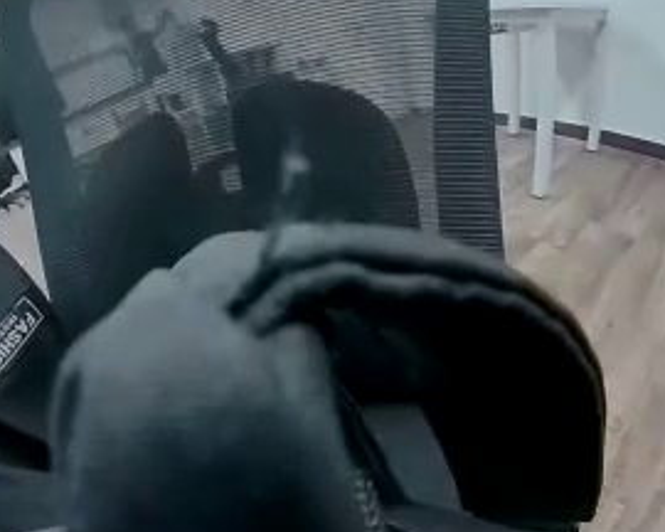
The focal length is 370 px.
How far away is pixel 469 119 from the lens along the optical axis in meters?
0.249

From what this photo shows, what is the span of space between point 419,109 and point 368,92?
39 millimetres

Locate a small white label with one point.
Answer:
[3, 341]

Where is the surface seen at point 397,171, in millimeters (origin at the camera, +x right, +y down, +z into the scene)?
(48, -69, 268)

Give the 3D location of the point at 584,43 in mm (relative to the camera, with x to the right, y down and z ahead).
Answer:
(1371, -1194, 1690)

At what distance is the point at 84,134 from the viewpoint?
0.300m

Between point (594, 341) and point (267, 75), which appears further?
point (594, 341)

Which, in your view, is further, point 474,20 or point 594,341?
point 594,341

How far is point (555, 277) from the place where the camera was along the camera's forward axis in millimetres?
1096

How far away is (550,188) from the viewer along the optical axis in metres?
1.565

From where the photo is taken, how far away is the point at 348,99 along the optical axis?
26.4 cm

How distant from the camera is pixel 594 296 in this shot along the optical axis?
1.003 metres

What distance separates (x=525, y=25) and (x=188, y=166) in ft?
4.835

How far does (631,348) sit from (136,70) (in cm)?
115.9

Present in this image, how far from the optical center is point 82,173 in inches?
12.03

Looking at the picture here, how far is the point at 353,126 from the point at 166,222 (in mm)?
176

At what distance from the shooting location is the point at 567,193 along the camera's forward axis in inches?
59.53

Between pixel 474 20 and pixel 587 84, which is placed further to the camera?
pixel 587 84
